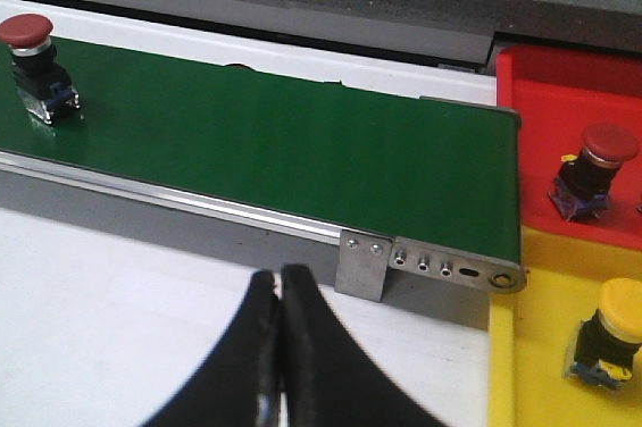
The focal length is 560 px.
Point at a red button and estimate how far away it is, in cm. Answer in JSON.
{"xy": [26, 30], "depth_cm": 39.5}
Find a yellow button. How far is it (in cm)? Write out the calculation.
Position in the image: (620, 294)
Endpoints: (620, 278), (620, 338)
Size in the image = 338 - 278 = 60 px
True size ≈ 3.4 cm
Distance = focal length * true size / size in the image = 560 * 3.4 / 60 = 31.7 cm
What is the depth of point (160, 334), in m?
0.38
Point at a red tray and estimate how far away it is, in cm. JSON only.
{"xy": [563, 90], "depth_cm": 57.2}
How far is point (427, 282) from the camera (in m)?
0.41
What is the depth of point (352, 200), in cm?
37.6
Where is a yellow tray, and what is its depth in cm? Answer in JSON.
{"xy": [542, 408], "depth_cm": 34.1}
